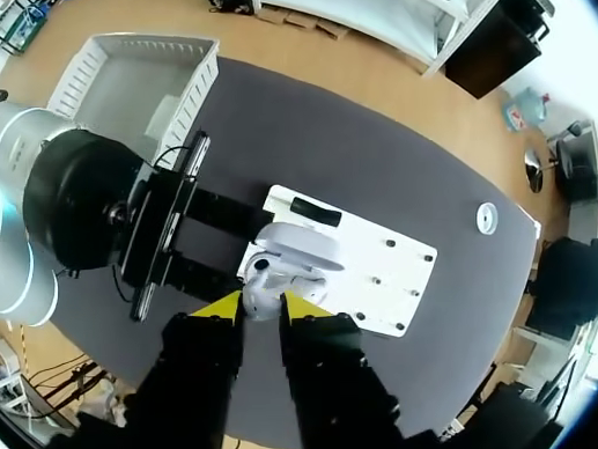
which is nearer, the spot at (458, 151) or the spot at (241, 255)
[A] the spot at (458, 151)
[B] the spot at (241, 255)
B

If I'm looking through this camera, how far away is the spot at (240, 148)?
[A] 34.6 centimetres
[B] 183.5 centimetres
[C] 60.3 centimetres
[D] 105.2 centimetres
A

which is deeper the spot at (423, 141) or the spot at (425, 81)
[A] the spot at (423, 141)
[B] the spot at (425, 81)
B

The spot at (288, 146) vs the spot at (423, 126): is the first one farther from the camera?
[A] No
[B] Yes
A

